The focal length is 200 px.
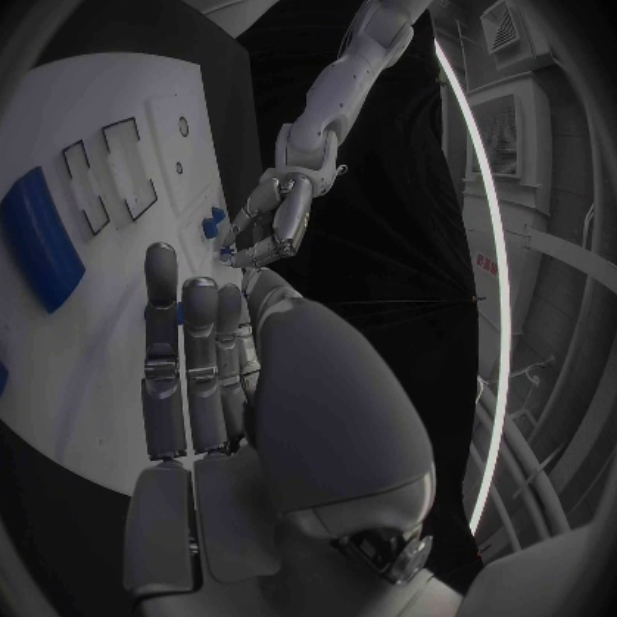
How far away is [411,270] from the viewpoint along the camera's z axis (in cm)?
97.4

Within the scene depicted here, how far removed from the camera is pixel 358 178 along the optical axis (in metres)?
0.91

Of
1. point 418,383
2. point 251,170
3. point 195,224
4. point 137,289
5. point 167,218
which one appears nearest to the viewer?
point 137,289

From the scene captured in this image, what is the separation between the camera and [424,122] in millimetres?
930

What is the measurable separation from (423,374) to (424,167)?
91.9 cm

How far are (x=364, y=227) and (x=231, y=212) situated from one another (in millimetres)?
718

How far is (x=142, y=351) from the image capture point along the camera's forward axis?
130 millimetres

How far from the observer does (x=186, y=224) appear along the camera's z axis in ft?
0.69

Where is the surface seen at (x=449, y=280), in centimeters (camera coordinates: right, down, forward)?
(80.1, -13.2, 97.2)

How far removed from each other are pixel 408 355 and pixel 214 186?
975 mm

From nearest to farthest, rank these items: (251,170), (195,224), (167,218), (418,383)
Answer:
(167,218), (195,224), (251,170), (418,383)

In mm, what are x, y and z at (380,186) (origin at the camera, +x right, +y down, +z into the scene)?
(374, -500, 921)

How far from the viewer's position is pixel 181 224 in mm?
202

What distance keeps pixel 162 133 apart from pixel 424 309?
1182mm

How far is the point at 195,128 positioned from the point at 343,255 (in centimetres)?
81.2

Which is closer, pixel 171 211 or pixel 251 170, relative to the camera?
pixel 171 211

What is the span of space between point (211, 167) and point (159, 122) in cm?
14.1

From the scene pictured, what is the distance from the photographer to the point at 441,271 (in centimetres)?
97.3

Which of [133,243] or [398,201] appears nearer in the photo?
[133,243]

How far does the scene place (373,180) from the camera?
3.002 ft

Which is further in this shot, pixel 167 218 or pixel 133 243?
pixel 167 218

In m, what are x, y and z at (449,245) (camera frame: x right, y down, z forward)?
(0.825, -0.299, 0.984)

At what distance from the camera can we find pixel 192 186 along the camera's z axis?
21.7 cm
